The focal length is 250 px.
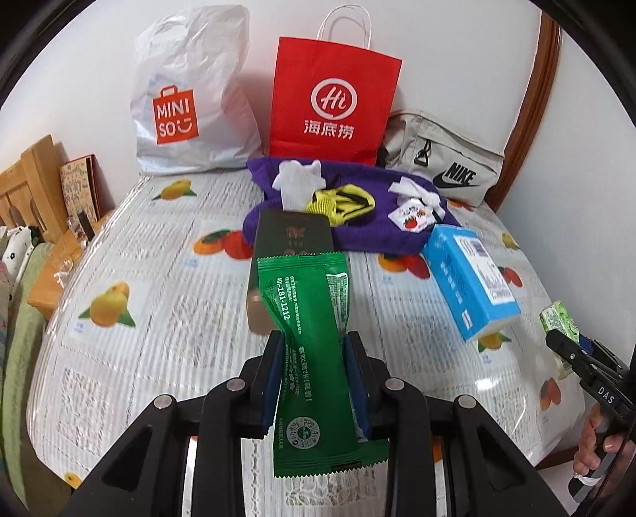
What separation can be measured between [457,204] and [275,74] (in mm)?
500

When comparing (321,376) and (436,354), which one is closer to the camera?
(321,376)

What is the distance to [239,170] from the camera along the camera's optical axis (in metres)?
0.43

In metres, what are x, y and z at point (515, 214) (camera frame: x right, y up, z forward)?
(0.659, 0.201, 0.577)

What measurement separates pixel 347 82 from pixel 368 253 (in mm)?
320

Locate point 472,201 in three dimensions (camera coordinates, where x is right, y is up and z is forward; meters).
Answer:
(0.414, 0.194, 0.518)

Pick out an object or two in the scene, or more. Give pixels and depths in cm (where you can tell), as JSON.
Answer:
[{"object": "dark brown box", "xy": [290, 247], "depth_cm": 22.5}, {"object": "tablecloth", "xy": [159, 302], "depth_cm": 22.8}, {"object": "dark green foil packet", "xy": [312, 346], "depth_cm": 11.9}, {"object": "MINISO bag", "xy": [190, 107], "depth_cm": 28.0}, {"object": "blue tissue box", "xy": [469, 278], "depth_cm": 25.3}, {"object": "purple cloth", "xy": [357, 223]}]

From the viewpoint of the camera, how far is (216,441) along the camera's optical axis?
50mm

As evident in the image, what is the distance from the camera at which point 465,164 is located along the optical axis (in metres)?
0.45

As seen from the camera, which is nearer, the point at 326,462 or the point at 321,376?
the point at 326,462

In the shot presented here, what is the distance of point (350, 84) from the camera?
1.115 feet

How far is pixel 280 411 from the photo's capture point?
0.10 metres

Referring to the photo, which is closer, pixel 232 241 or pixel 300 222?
pixel 300 222

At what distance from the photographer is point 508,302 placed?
24.0 centimetres

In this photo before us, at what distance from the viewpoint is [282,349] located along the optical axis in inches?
4.22

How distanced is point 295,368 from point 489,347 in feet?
0.96

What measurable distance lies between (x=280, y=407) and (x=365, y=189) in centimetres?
42.9

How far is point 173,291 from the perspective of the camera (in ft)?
0.79
